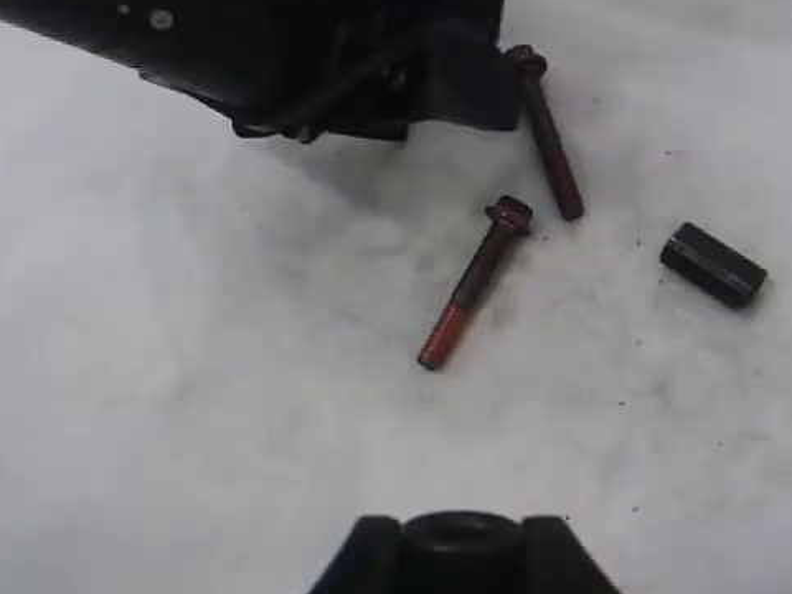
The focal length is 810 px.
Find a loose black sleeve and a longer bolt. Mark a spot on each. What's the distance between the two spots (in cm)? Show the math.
Loose black sleeve: pixel (713, 266), depth: about 28.5 cm
Longer bolt: pixel (467, 281), depth: about 31.0 cm
Gap in the image plane: about 8.6 cm
Depth gap = 31.0 - 28.5 = 2.5 cm
Total distance = sqrt(gap in the image plane^2 + depth gap^2) = sqrt(8.6^2 + 2.5^2) = 9.0 cm
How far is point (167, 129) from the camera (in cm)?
37.2
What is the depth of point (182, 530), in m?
0.321
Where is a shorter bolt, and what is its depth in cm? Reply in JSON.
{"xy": [546, 134], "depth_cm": 31.9}
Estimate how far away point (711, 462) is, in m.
0.283
